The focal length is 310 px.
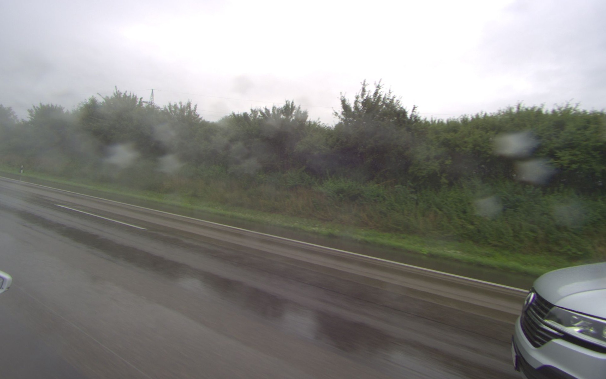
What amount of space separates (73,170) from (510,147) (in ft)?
138

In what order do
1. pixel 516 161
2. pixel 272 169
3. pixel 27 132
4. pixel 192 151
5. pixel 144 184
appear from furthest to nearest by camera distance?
pixel 27 132
pixel 192 151
pixel 144 184
pixel 272 169
pixel 516 161

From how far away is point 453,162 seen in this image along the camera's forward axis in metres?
19.1

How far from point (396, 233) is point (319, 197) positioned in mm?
5542

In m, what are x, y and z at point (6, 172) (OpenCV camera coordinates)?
(-34.91, -2.89, 36.55)

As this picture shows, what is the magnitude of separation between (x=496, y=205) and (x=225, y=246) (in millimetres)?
13996

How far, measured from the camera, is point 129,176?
29488 mm

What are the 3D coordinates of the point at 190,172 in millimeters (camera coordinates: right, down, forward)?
(-9942, -2122, 27201)

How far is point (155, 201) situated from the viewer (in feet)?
70.8

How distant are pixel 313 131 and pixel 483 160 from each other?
11.6 m

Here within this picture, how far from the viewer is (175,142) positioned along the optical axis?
2934cm

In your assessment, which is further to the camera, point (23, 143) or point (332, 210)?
point (23, 143)

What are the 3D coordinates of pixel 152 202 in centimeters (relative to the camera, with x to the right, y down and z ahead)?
(-1061, 34, 2184)

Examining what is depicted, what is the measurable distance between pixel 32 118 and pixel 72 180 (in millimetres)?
23642

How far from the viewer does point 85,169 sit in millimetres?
35066

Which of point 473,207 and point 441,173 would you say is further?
point 441,173

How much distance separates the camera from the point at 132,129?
3315 centimetres

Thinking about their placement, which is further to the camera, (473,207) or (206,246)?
(473,207)

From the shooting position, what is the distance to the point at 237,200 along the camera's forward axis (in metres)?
21.8

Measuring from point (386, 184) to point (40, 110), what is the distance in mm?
55035

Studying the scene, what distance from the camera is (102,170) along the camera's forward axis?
33.7 m

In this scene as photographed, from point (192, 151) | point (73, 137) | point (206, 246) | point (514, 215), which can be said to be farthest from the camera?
point (73, 137)

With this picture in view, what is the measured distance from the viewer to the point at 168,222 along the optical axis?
1125 cm
